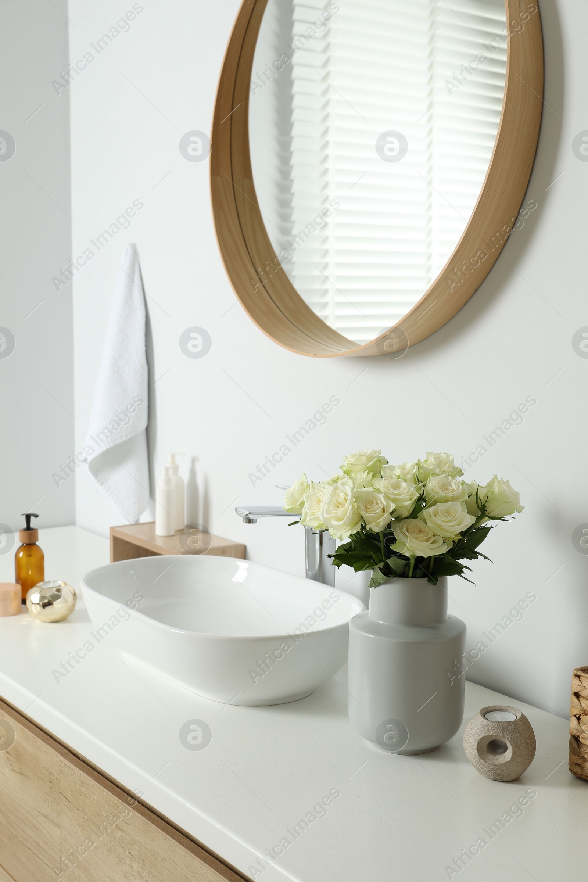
Give me the depth of the bouquet of white roses at x=402, y=515. In feet, please. No need to be exact. Answer: 4
How much more distant than the stone candle holder at x=500, y=743 is the white hanging towel at x=124, y=400 in feet? No need to be exact. Answer: 3
What's the camera depth reading for pixel x=80, y=315 in feet? No need to be exact. Answer: 8
How much distance separates the camera from the amber soap dispenser at x=28, y=559 in feet? No need to be exact. Answer: 6
Could you tell me how far apart the amber soap dispenser at x=28, y=559 and the white soap dispenser bottle at x=177, y=492 really are in feet? No need to be exact. Answer: 1
What's the distance from my viewpoint to the gray ceramic vase at x=407, y=667 in feet? No need to be exact. Answer: 4
Range to the white soap dispenser bottle at x=177, y=492 in feet? No need to be exact. Answer: 6
Check whether the distance from the camera to pixel x=315, y=451 is below 4 ft. Answer: No
